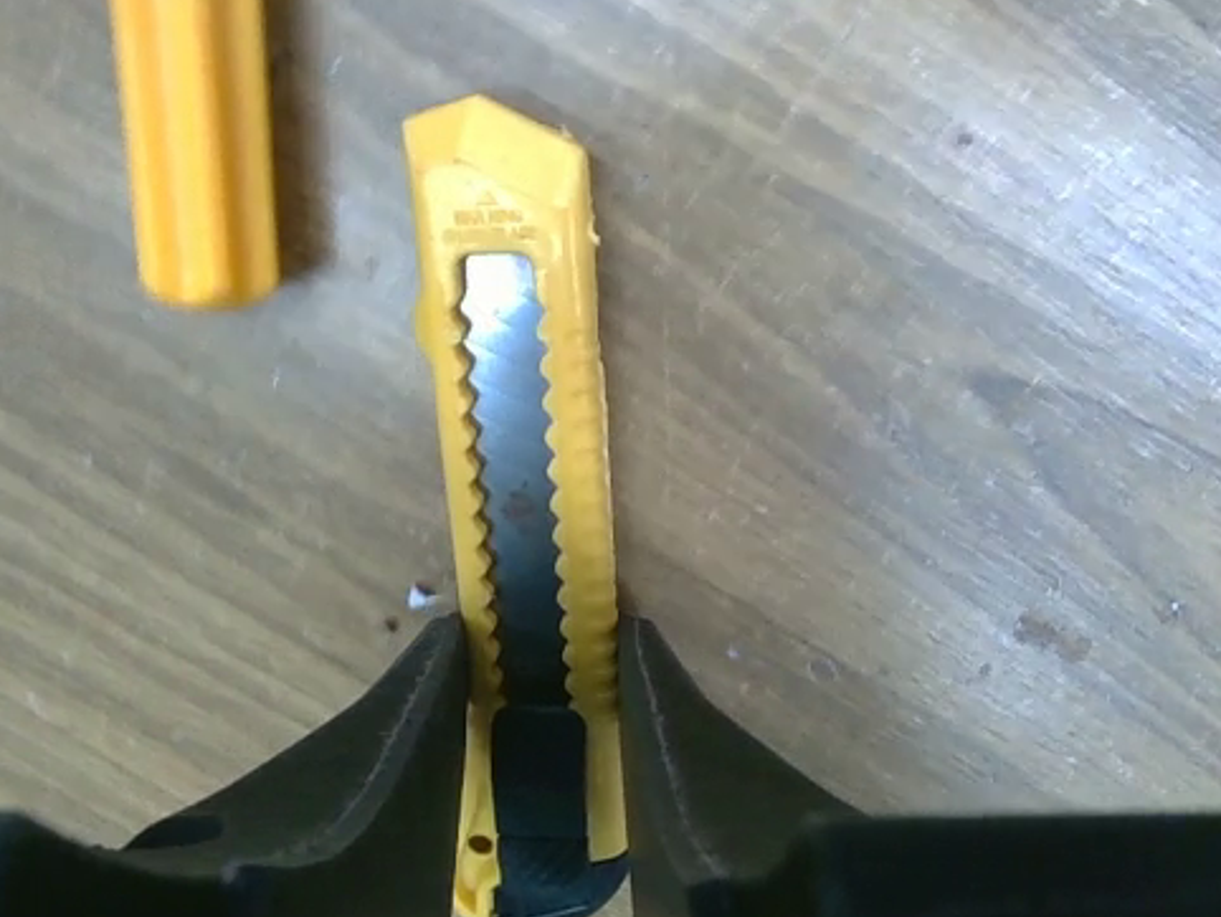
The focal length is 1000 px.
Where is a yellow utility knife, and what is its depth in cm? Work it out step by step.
Location: (520, 406)
Edges: (449, 519), (610, 508)
Size in the image = sqrt((610 - 449)^2 + (519 - 508)^2) = 161 px
Actual size: about 2.2 cm
Depth = focal length * actual size / size in the image = 1000 * 2.2 / 161 = 13.7 cm
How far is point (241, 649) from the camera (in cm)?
15.9
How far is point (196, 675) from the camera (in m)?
0.162
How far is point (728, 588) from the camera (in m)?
0.146
